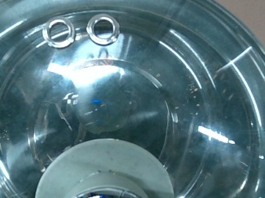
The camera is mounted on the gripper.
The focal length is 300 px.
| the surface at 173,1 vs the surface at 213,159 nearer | the surface at 173,1 |
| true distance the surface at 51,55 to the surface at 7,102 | 4.4 cm |
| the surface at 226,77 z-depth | 18.7 cm |
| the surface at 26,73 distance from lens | 18.9 cm |
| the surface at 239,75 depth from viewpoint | 18.3 cm |
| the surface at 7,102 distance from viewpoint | 19.4 cm |
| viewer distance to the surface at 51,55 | 18.5 cm |
